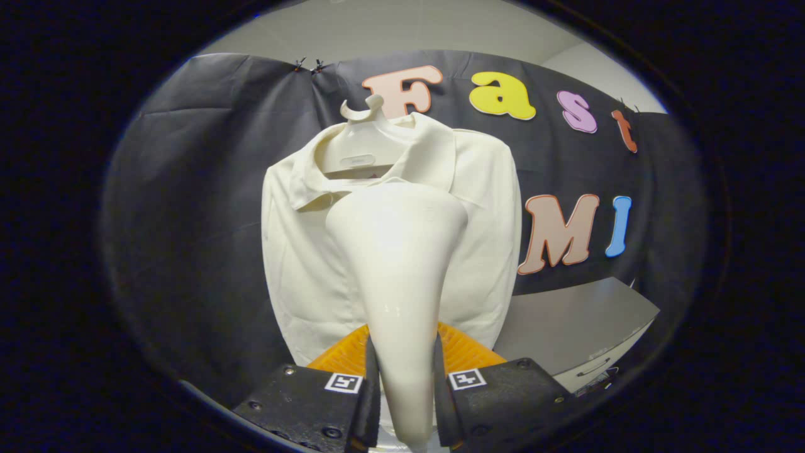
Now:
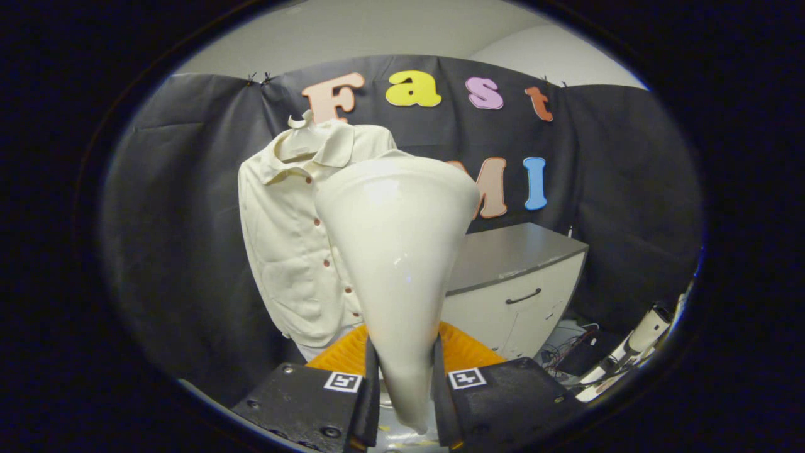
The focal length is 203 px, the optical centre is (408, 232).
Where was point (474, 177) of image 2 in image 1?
[565, 216]
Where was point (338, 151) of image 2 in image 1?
[431, 170]
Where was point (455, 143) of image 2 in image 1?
[551, 171]
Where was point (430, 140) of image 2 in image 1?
[525, 163]
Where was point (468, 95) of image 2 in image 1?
[562, 111]
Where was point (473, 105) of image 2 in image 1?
[569, 125]
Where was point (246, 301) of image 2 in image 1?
[267, 332]
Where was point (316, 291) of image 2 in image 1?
hidden
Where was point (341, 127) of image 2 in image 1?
[434, 128]
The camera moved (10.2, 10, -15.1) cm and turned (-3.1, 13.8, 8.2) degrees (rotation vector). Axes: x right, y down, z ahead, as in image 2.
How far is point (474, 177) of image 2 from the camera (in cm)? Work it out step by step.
In image 1: (565, 216)
Lens distortion: too large to triangulate
Estimated depth ≈ 77.1 cm
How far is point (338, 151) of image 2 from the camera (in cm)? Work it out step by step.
In image 1: (431, 170)
Lens distortion: too large to triangulate
Estimated depth ≈ 36.7 cm
